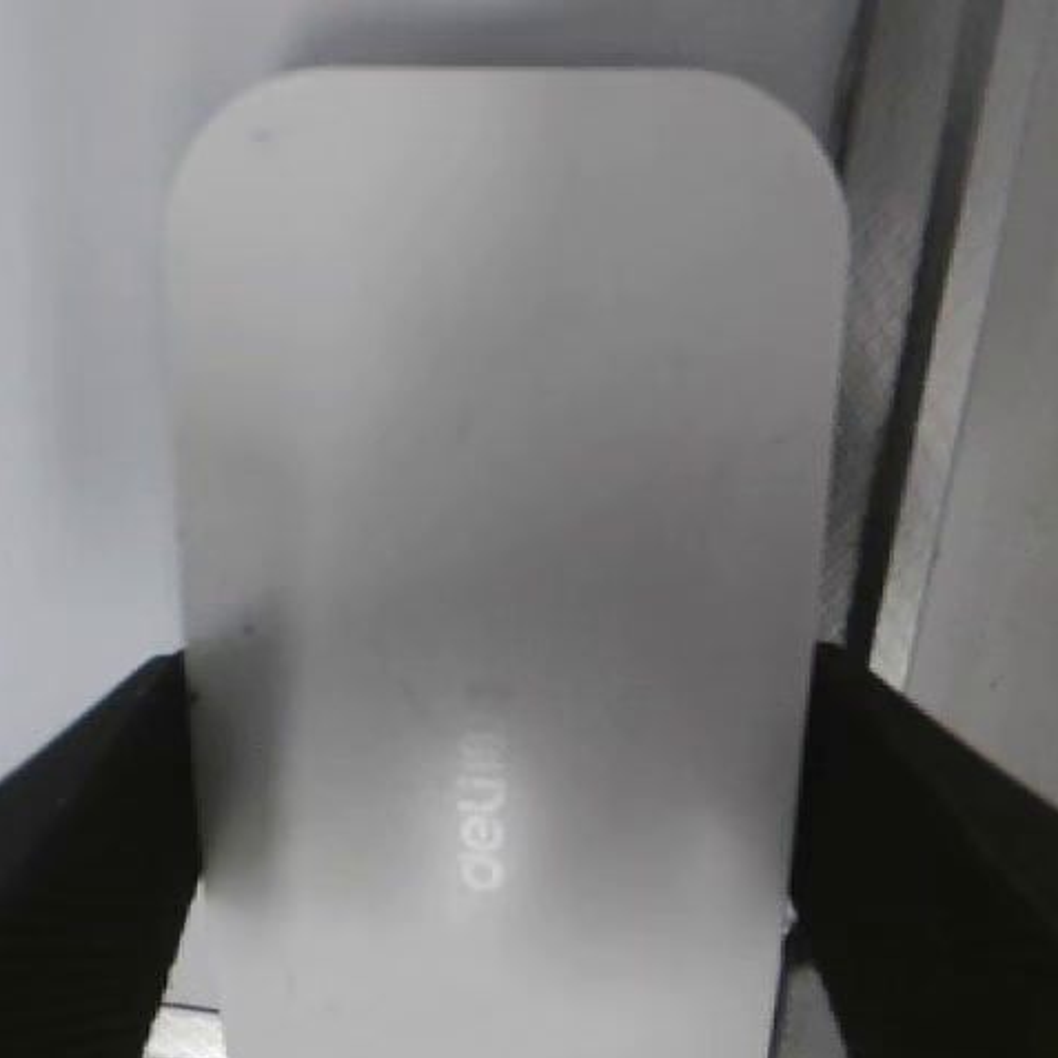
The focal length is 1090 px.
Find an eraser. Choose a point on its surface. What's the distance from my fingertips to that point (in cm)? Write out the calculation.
Where the fingertips would meet: at (486, 720), depth ≈ 12.1 cm
Eraser: at (493, 491), depth ≈ 10.0 cm
Forward = object depth - fingertip depth = 10.0 - 12.1 = -2.1 cm
Right of the fingertips ≈ 0.1 cm
Down from the fingertips ≈ -2.6 cm
Total distance = √(forward² + right² + down²) = √((-2.1)² + 0.1² + (-2.6)²) = 3.3 cm
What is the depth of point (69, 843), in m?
0.086
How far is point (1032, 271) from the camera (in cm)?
13.9
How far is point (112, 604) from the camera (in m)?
0.167
